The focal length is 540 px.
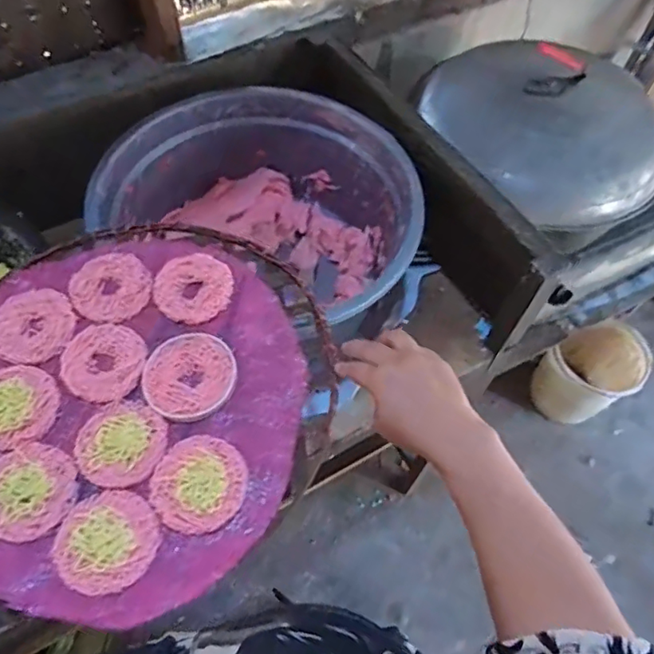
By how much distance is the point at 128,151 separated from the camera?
731mm

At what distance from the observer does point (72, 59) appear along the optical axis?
93.8 centimetres

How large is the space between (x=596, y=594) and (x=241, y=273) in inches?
16.33

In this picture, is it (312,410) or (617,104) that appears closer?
(312,410)

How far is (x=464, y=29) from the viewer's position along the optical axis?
1.19 meters

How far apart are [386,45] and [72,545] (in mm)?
1058

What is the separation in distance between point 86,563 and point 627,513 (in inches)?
57.07

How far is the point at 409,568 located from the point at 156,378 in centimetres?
98.6

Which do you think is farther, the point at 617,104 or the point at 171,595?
the point at 617,104

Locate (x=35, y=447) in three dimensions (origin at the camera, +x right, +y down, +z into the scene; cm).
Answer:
(-25.7, 10.7, 46.1)

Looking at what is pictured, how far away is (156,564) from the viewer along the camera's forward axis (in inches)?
16.32

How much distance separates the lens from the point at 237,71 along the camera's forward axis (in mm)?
876

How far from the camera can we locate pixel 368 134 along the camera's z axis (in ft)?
2.54

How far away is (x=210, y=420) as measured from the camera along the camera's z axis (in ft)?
1.59

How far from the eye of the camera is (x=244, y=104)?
796mm

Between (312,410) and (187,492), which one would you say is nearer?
(187,492)

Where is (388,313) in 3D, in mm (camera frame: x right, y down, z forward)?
(91, -19, 811)

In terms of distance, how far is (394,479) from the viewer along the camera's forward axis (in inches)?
56.04

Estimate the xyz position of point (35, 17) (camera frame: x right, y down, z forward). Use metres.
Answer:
(-0.458, -0.482, 0.859)

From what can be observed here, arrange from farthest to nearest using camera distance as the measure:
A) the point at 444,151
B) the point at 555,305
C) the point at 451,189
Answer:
1. the point at 555,305
2. the point at 451,189
3. the point at 444,151

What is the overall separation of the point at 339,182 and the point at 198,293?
403 mm

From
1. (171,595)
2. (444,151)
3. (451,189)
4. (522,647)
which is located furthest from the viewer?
(451,189)

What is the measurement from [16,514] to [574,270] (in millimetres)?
1116
